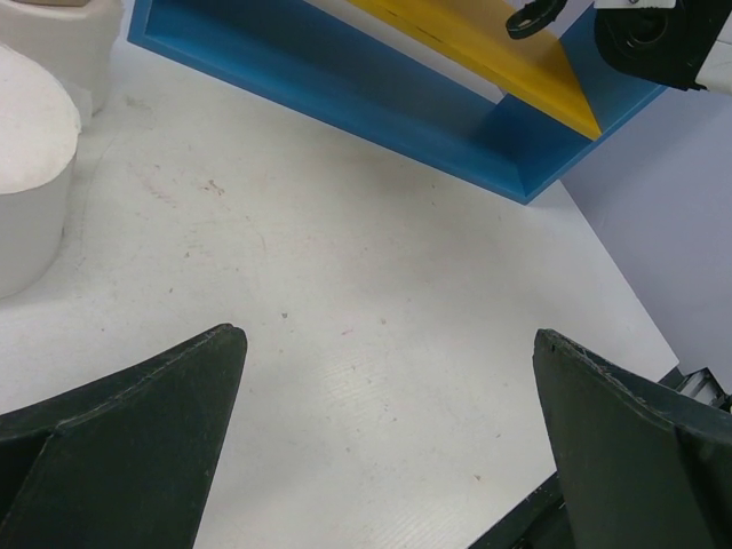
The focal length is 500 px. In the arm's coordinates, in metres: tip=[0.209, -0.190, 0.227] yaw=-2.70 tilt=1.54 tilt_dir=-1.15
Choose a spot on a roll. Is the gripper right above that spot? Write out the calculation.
Roll: at (0, 117)
Going straight down, the gripper lands at: (190, 492)
Error right in the image ≈ -0.155 m
Error up in the image ≈ 0.131 m
Image right, in the arm's axes = (cos(yaw), sin(yaw)) = (cos(-2.70), sin(-2.70)) = (-0.904, -0.427)
Image up, in the arm's axes = (-sin(yaw), cos(yaw)) = (0.427, -0.904)
Move = error right × image right + error up × image up = -0.155 × (-0.904, -0.427) + 0.131 × (0.427, -0.904) = (0.196, -0.052) m
Goal = tip + move = (0.209, -0.190) + (0.196, -0.052) = (0.405, -0.242) m
Distance to move = √(0.196² + (-0.052)²) = 0.203 m
Lined up (within 0.02 m)? 0.203 ≥ 0.02, so no
